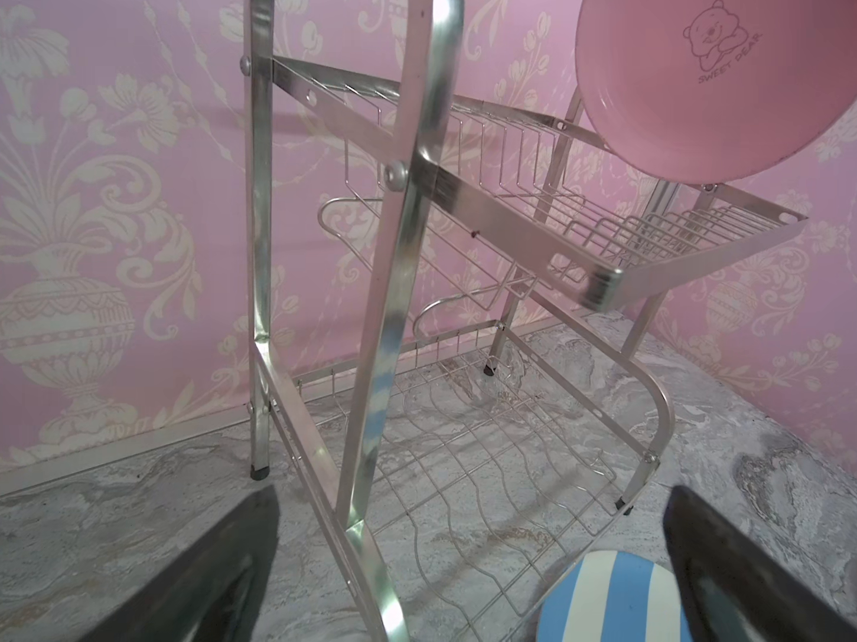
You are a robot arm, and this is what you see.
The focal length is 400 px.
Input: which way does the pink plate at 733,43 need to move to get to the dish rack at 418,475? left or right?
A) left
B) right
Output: A)
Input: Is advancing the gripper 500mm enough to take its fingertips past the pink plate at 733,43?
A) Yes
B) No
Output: A)
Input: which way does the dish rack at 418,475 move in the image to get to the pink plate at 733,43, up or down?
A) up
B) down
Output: A)
